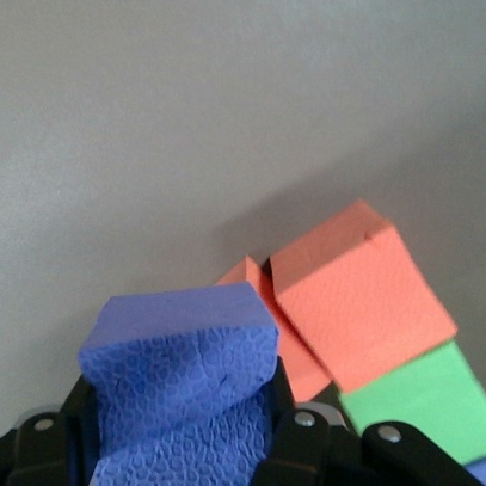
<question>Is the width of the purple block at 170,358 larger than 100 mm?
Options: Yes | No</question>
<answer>No</answer>
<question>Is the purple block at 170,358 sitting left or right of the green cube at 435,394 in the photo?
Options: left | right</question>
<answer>left</answer>
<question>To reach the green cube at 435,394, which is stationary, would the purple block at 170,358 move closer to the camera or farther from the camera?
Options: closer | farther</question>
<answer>farther</answer>
